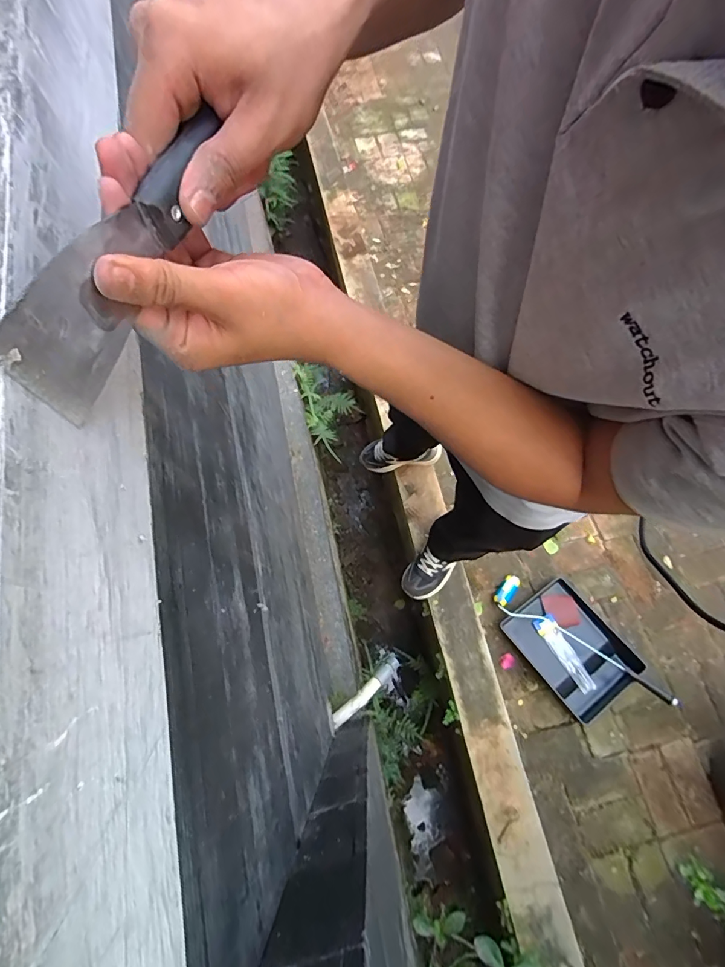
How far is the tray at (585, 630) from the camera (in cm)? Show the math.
Endpoints: (525, 600), (616, 697)
Actual size ≈ 43.1 cm
Apparent size = sqrt((616 - 525)^2 + (697 - 600)^2) = 133 px
Focal length ≈ 430 px
Depth = focal length * actual size / apparent size = 430 * 43.1 / 133 = 139.3 cm
